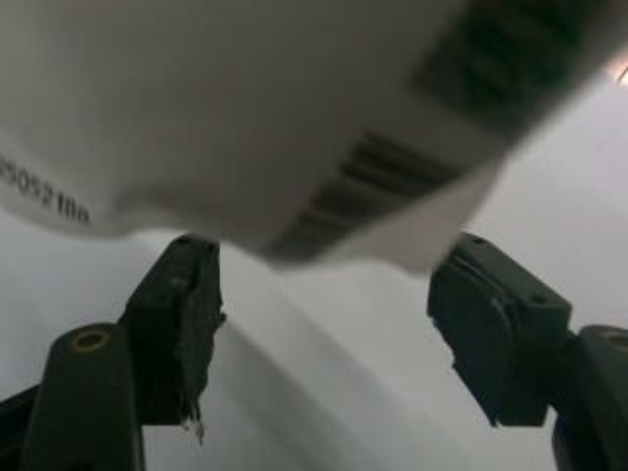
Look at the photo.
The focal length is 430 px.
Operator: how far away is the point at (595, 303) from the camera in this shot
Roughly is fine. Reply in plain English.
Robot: Looks like 171 millimeters.
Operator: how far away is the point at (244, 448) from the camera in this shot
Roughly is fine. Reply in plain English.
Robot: Looks like 106 millimeters.
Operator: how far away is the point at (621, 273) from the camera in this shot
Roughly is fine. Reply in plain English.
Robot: Looks like 187 millimeters.
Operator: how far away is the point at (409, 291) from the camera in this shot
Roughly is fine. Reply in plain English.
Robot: Looks like 153 millimeters.
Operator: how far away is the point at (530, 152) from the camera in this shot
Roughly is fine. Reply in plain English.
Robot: Looks like 238 millimeters.
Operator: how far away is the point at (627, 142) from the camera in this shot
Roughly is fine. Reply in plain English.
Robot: Looks like 273 millimeters.
